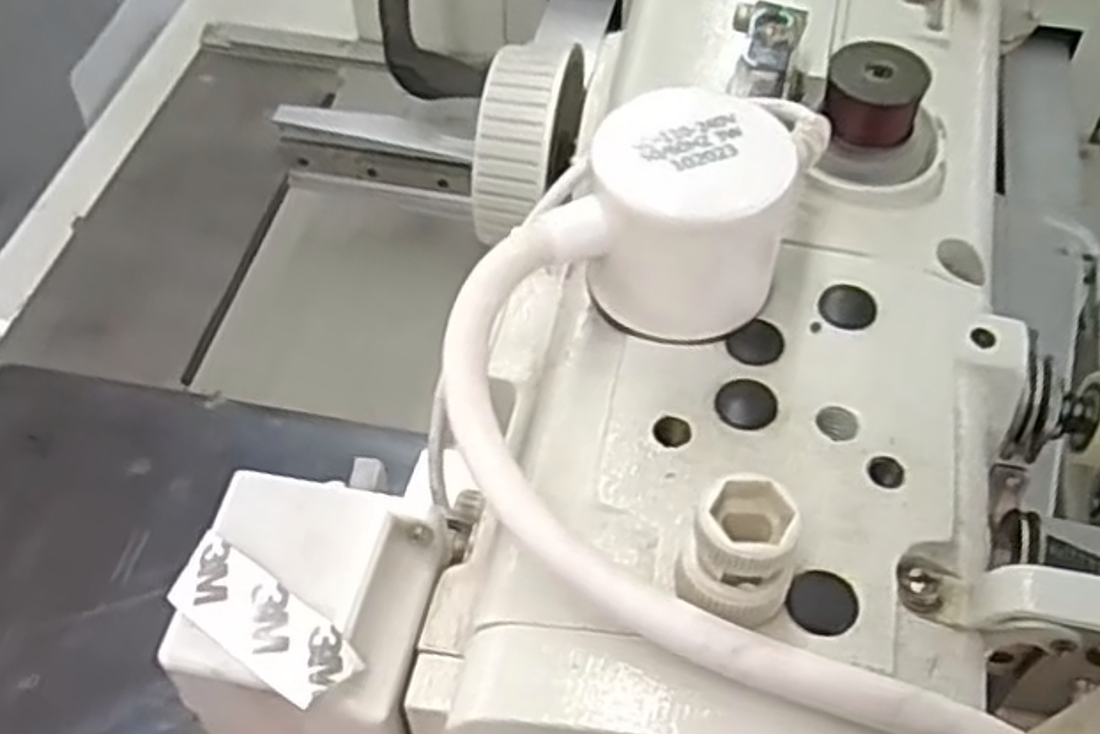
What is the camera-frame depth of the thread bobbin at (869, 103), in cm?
24.6
